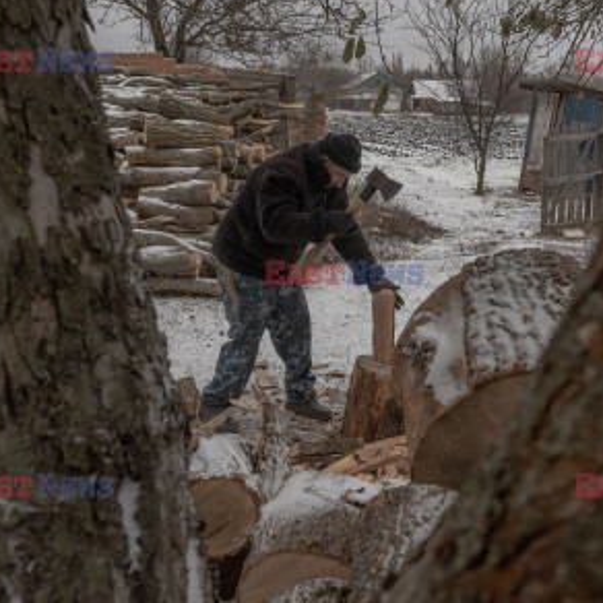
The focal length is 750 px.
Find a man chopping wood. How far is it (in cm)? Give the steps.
Location: (283, 236)
Edges: (232, 428), (321, 139)
Size in pixels = sqrt((321 - 232)**2 + (428 - 139)**2) = 302 px
True size ~ 147.6 cm
Depth = focal length * true size / size in pixels = 750 * 147.6 / 302 = 366.6 cm
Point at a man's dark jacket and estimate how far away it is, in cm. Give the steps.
Location: (283, 215)
Edges: (211, 250), (345, 184)
Size in pixels = sqrt((345 - 211)**2 + (250 - 184)**2) = 149 px
True size ~ 70.9 cm
Depth = focal length * true size / size in pixels = 750 * 70.9 / 149 = 356.9 cm
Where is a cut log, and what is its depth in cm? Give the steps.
Location: (475, 356)
Edges: (411, 478), (533, 250)
Size in pixels = sqrt((533 - 411)**2 + (478 - 250)**2) = 259 px
True size ~ 88.7 cm
Depth = focal length * true size / size in pixels = 750 * 88.7 / 259 = 256.9 cm
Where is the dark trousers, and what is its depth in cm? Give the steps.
Location: (250, 331)
Edges: (240, 395), (263, 281)
Size in pixels = sqrt((263 - 240)**2 + (395 - 281)**2) = 116 px
True size ~ 59.8 cm
Depth = focal length * true size / size in pixels = 750 * 59.8 / 116 = 386.6 cm
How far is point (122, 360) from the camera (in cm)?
151.5
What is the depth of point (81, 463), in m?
1.465
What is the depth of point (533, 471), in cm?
117.5
